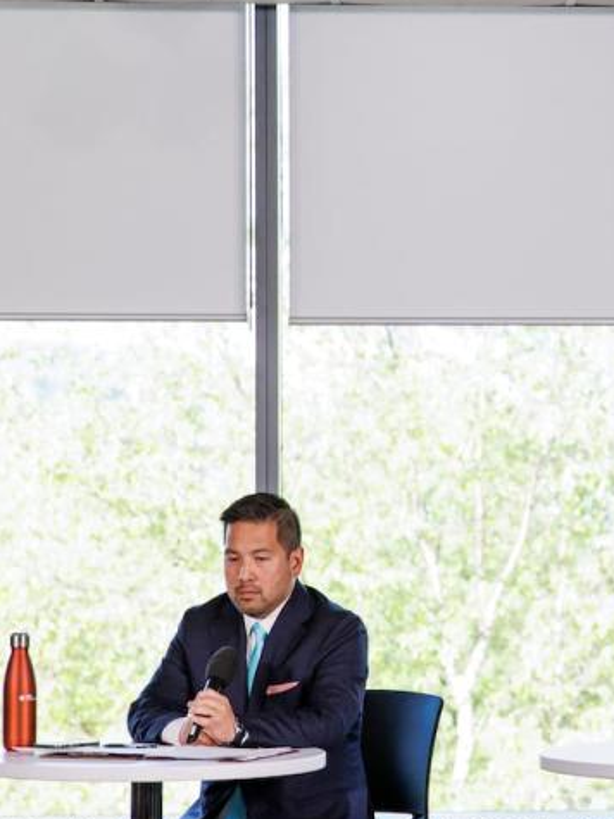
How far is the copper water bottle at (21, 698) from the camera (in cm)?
800.0
